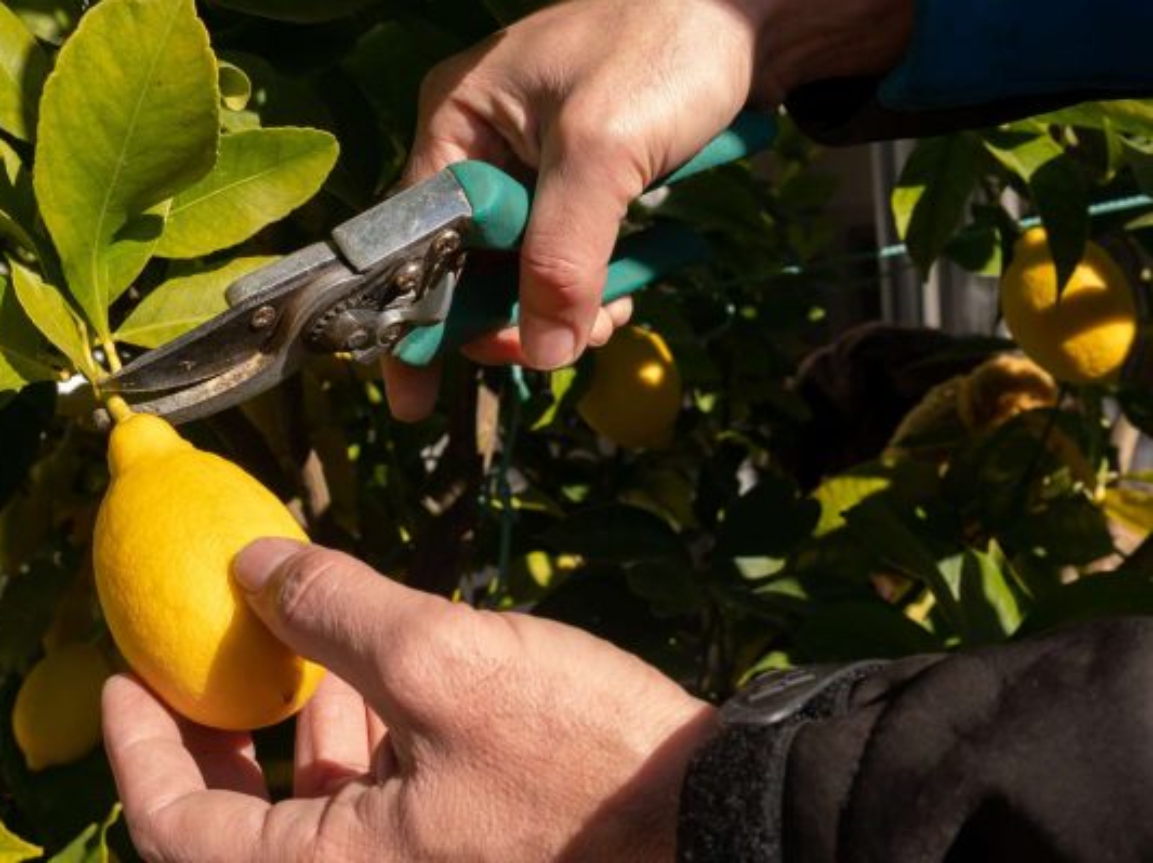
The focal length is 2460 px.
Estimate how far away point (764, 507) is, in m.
1.048
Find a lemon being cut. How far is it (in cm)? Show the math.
Position in the image: (189, 578)
Edges: (115, 401), (245, 729)
Size in the image = sqrt((245 - 115)^2 + (729 - 401)^2) = 353 px
True size ≈ 9.7 cm
Depth = focal length * true size / size in the image = 2460 * 9.7 / 353 = 67.6 cm
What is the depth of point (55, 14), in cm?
74.1
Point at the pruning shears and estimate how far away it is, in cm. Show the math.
Position in the image: (394, 288)
Edges: (102, 386), (771, 139)
Size in the image = sqrt((771 - 102)^2 + (386 - 139)^2) = 713 px
True size ≈ 21.0 cm
Depth = focal length * true size / size in the image = 2460 * 21.0 / 713 = 72.5 cm
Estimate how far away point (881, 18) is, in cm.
81.2
